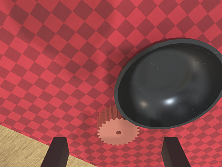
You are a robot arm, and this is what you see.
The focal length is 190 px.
[request] Tell me which way, left or right, the TCP should go for the bowl seen at (169, 83).
1. left
2. right
[reply] 2. right
[request] Ignoring left-right and up-down, how far ahead of the fingers along the tool axis is the bowl seen at (169, 83)?
1. 0.107 m
2. 0.050 m
3. 0.074 m
[reply] 3. 0.074 m
[request] What is the Euclidean distance from the gripper fingertips to the gear seen at (115, 127)?
1. 0.073 m
2. 0.043 m
[reply] 1. 0.073 m
